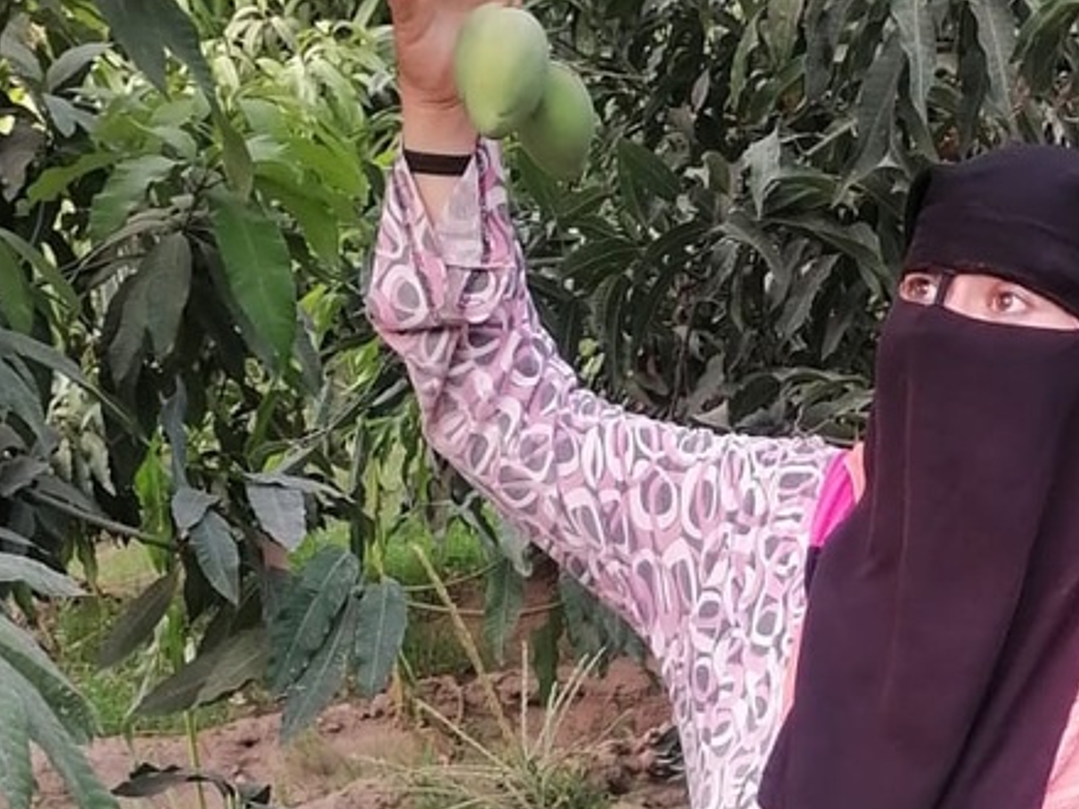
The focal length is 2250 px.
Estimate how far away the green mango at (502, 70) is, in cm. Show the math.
Endpoints: (501, 2), (501, 139)
True size ~ 6.8 cm
Size in pixels = 139 - 2 = 137 px
Depth = focal length * true size / size in pixels = 2250 * 6.8 / 137 = 111.7 cm
